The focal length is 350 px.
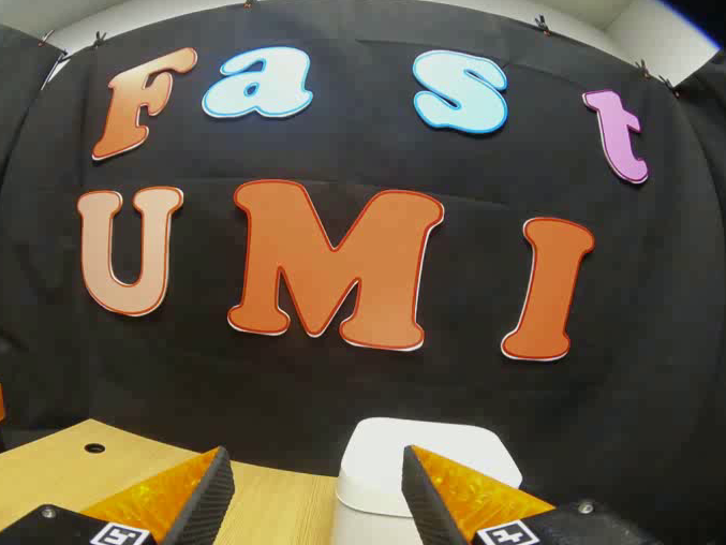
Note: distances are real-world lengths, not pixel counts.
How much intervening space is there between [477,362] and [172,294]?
571 millimetres

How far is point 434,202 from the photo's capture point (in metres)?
0.563

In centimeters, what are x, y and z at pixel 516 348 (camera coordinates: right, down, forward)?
(28.5, 14.7, 57.0)

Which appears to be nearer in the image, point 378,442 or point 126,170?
point 378,442

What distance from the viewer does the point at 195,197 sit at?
54.4cm

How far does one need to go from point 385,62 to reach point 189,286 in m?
0.628

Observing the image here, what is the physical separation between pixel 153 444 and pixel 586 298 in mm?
974

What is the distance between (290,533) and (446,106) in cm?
89.6

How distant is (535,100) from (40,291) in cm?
120.9

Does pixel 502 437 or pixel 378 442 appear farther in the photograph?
pixel 502 437

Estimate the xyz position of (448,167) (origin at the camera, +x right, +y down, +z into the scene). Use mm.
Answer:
(155, -209, 569)

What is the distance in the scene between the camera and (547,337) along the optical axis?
571 mm

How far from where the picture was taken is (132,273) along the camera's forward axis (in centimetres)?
55.0

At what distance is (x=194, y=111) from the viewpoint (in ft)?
1.806

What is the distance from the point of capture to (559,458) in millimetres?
571

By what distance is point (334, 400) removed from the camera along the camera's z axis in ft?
1.882

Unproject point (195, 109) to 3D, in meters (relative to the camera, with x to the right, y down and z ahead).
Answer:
(-0.311, -0.377, 0.551)

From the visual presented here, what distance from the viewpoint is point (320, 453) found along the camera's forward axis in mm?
584

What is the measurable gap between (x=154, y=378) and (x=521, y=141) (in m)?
0.904

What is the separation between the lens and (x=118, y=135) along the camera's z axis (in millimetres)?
542
